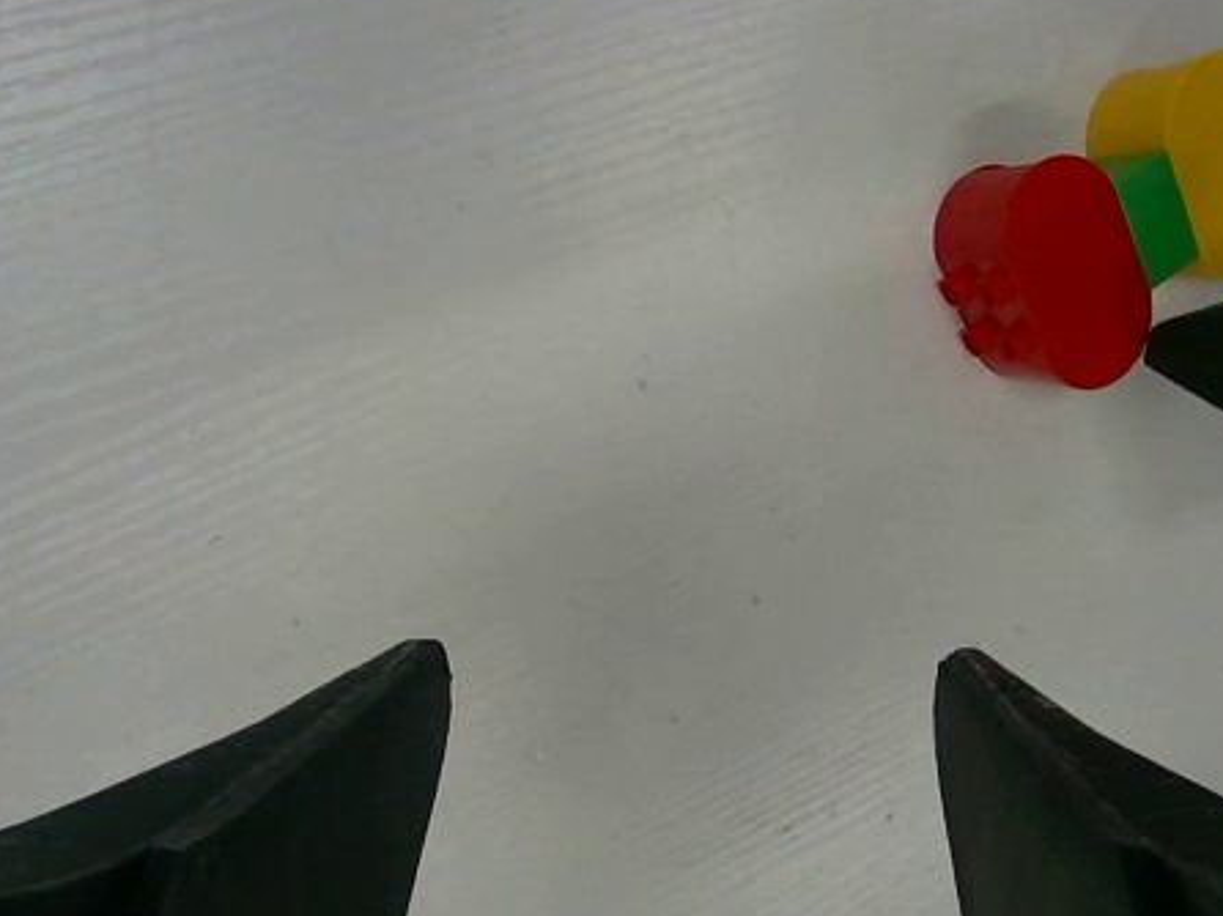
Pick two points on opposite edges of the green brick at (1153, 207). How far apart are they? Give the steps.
Real span ≈ 3.3 cm
Edge pixels: (1132, 157), (1181, 271)
Apparent span = √((1181 - 1132)² + (271 - 157)²) = 124 px
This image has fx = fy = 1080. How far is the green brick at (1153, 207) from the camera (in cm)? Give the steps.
Distance = focal length · real span / apparent span = 1080 · 3.3 / 124 = 28.7 cm
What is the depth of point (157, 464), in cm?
23.2
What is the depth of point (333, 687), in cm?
12.4
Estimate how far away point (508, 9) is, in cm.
23.9
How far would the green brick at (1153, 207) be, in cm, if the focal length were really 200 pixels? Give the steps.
Distance = focal length · real span / apparent span = 200 · 3.3 / 124 = 5.3 cm
